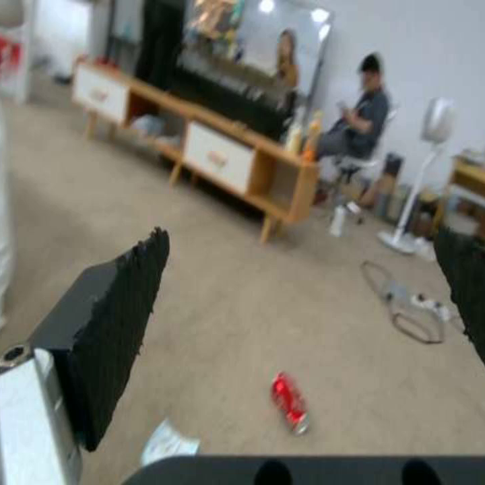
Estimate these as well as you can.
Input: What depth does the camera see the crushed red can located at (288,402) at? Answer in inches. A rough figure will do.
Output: Approximately 33 in.
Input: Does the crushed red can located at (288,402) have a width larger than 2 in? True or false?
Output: True.
